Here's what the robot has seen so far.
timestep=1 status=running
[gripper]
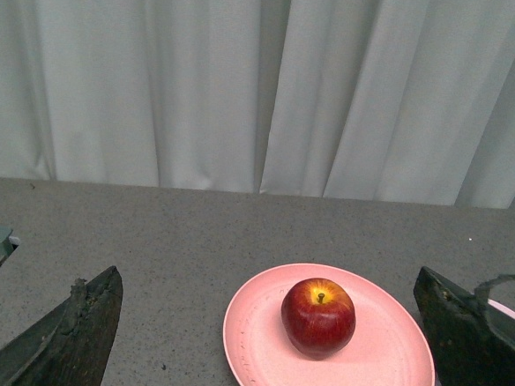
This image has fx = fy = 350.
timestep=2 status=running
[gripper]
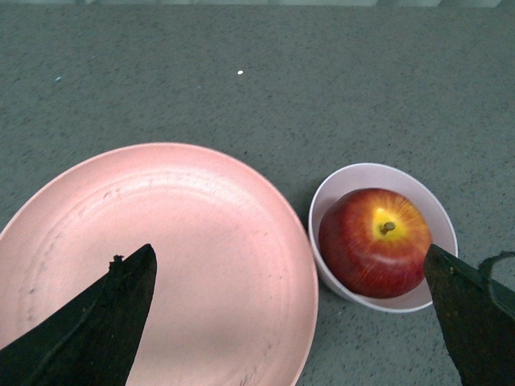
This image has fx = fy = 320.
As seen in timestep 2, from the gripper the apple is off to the right.
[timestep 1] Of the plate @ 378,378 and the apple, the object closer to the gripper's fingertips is the apple.
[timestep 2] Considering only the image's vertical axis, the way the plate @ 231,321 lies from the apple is down.
